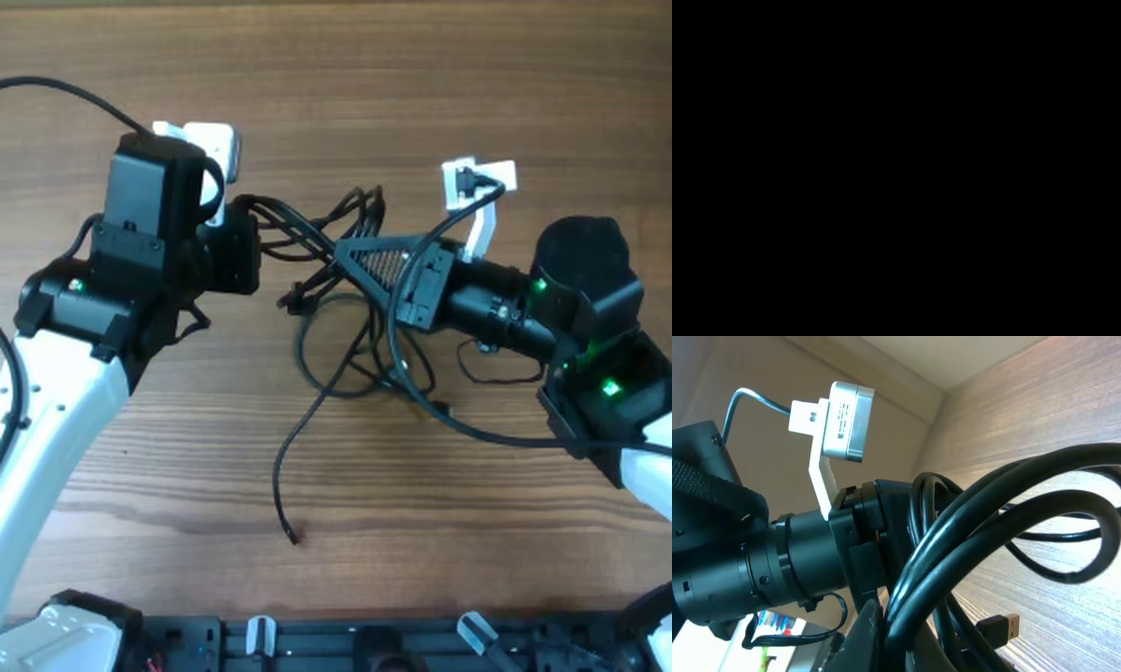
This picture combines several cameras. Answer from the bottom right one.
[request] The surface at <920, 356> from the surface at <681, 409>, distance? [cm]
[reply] A string stretched from the surface at <920, 356> to the surface at <681, 409> would measure 61.9 cm.
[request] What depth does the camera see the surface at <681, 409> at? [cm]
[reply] The depth at the surface at <681, 409> is 73.5 cm.
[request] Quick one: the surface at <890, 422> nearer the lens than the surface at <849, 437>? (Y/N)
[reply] N.
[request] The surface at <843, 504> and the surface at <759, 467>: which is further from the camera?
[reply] Of the surface at <843, 504> and the surface at <759, 467>, the camera is farther from the surface at <759, 467>.
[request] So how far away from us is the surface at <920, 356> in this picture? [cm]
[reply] The camera's distance to the surface at <920, 356> comes out to 80.1 cm.
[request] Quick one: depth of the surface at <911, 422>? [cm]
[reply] The surface at <911, 422> appears at a camera distance of 90.3 cm.
